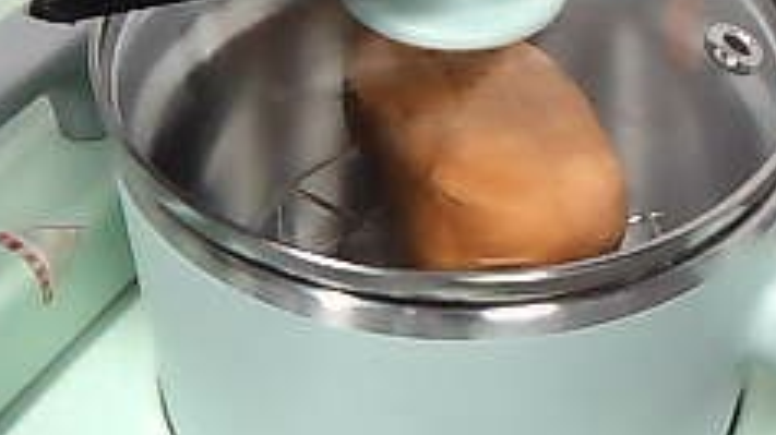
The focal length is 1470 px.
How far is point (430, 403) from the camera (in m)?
0.30
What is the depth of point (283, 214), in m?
0.37
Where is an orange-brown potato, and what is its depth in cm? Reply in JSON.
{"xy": [496, 161], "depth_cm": 32.4}
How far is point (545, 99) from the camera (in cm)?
33.5
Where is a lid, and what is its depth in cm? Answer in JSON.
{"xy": [676, 31], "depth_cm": 34.7}
